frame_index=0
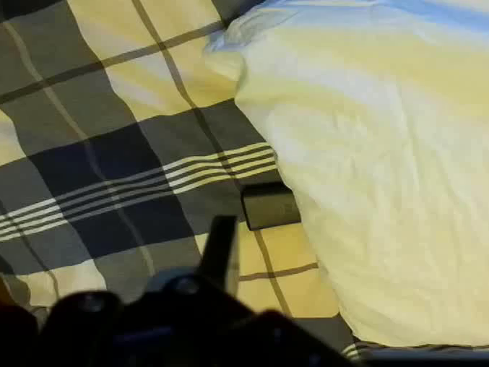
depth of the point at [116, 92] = 24.3 in
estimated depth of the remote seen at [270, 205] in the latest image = 24.8 in
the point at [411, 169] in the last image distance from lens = 19.1 in
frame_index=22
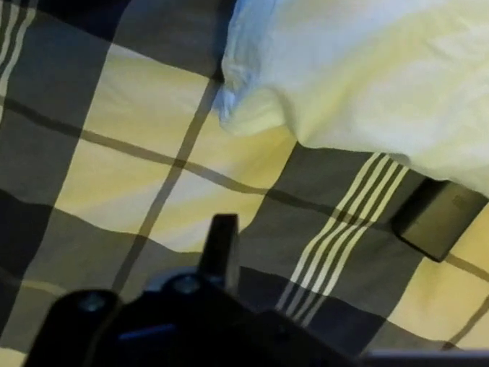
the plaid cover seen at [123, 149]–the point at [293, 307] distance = 8.0 in
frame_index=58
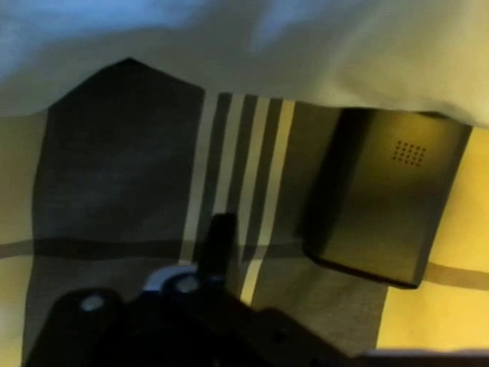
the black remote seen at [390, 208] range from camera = 8.1 in
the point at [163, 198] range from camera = 8.5 in
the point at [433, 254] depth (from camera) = 9.0 in
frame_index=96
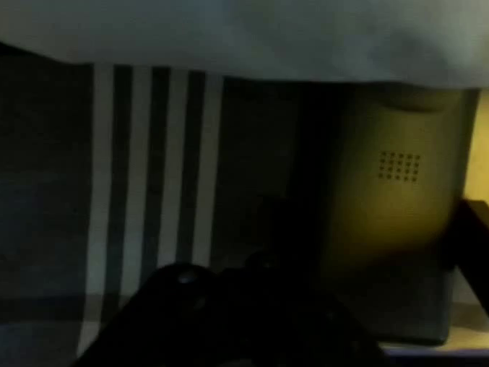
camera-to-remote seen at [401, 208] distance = 5.8 in
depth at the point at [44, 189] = 6.3 in
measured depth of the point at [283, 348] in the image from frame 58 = 3.5 in
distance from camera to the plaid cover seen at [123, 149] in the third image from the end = 16.7 in
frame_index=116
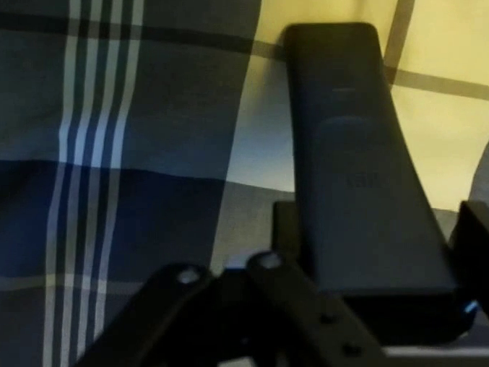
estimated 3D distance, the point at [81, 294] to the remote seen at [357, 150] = 8.6 in
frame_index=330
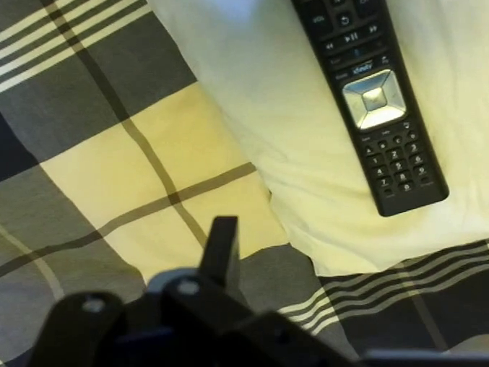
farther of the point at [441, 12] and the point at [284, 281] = the point at [284, 281]
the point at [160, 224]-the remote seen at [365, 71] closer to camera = the remote seen at [365, 71]
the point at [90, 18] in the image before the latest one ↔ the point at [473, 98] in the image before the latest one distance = 8.7 in
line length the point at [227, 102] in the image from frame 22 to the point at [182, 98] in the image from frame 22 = 2.2 in
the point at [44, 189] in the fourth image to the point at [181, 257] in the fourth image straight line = 1.8 in
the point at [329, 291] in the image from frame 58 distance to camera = 9.0 in
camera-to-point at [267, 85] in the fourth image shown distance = 6.2 in
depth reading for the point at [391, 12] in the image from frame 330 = 11.8 in
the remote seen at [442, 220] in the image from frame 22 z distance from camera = 16.9 in
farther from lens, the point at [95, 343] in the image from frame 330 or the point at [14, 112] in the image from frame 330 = the point at [14, 112] in the image from frame 330
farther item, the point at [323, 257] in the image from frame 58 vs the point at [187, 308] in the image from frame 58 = the point at [323, 257] in the image from frame 58
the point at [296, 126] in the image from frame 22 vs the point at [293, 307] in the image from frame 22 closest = the point at [296, 126] in the image from frame 22
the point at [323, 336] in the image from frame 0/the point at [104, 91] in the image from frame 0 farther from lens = the point at [323, 336] in the image from frame 0
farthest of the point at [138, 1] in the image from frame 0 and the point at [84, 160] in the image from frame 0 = the point at [84, 160] in the image from frame 0
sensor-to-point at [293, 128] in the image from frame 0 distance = 20.0 in
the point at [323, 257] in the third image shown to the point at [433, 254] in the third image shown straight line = 2.1 in
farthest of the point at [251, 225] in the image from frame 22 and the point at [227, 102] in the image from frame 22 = the point at [251, 225] in the image from frame 22
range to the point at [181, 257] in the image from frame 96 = 6.4 in
